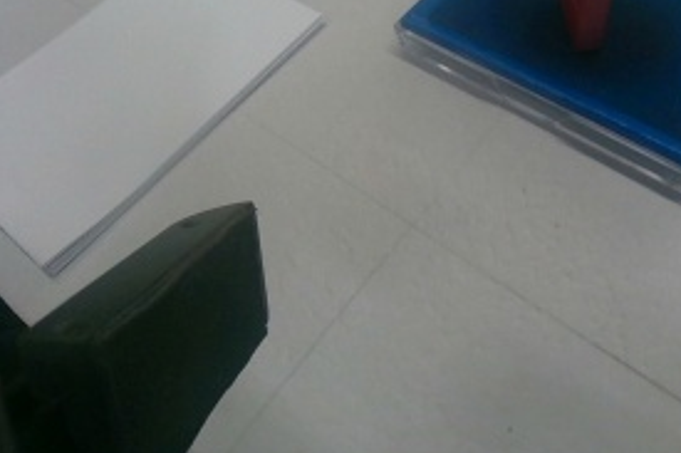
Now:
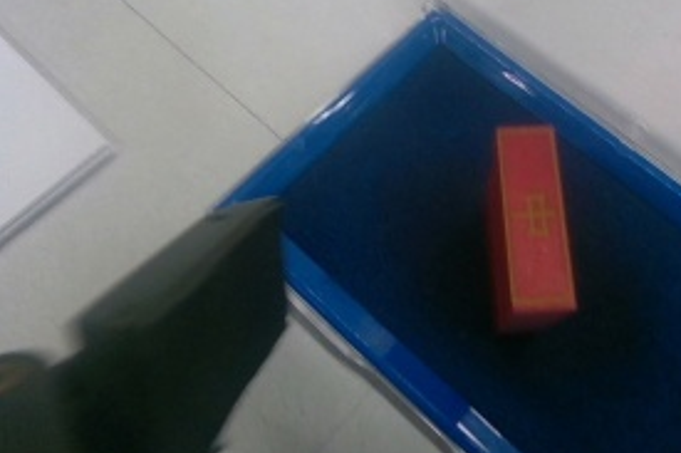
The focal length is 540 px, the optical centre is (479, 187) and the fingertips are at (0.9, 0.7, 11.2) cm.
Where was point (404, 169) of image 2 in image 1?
out of view
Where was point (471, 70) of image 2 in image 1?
out of view
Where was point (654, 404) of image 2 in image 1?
[680, 71]
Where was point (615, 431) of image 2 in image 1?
[657, 86]
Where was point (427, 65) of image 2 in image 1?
out of view
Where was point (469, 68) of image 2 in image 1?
out of view
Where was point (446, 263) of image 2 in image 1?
[538, 25]
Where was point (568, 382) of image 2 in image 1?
[622, 69]
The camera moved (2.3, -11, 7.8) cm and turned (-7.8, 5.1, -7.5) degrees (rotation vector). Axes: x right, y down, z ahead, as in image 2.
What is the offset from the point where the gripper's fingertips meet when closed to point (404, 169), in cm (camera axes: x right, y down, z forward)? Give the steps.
Match in image 1: out of view, so can't triangulate
Depth by eye ≈ 13.8 cm
Right of the camera = (x − centre x) × depth / focal length = (404 − 479) × 13.8 / 540 = -1.9 cm
Down from the camera = (y − centre y) × depth / focal length = (169 − 187) × 13.8 / 540 = -0.5 cm
From the fingertips = (right, down, depth) − fingertips = (-1.9, -0.5, 13.8) − (0.9, 0.7, 11.2) = (-2.8, -1.2, 2.6) cm
Between the fingers? no
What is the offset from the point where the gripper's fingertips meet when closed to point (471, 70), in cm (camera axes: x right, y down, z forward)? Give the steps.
Match in image 1: out of view, so can't triangulate
Depth by eye ≈ 14.9 cm
Right of the camera = (x − centre x) × depth / focal length = (471 − 479) × 14.9 / 540 = -0.2 cm
Down from the camera = (y − centre y) × depth / focal length = (70 − 187) × 14.9 / 540 = -3.2 cm
From the fingertips = (right, down, depth) − fingertips = (-0.2, -3.2, 14.9) − (0.9, 0.7, 11.2) = (-1.1, -3.9, 3.7) cm
Between the fingers? no
